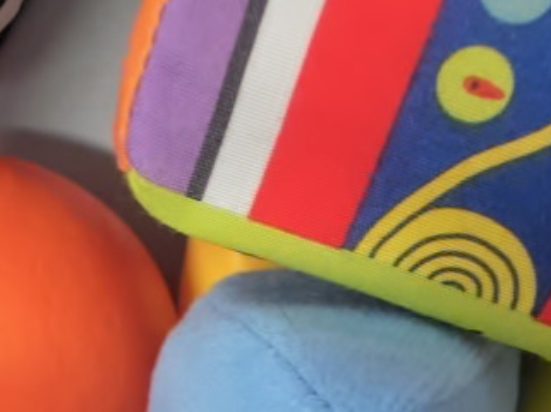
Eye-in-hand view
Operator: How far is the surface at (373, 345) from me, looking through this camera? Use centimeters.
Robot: 9.5 centimeters.
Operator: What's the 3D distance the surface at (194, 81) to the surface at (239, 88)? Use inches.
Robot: 0.2 inches.
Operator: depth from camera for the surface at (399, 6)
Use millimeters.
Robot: 93 millimeters.
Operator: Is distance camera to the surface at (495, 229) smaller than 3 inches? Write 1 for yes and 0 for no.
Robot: 0
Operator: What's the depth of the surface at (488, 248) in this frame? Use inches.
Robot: 3.9 inches.
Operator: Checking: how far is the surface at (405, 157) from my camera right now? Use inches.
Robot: 3.8 inches.
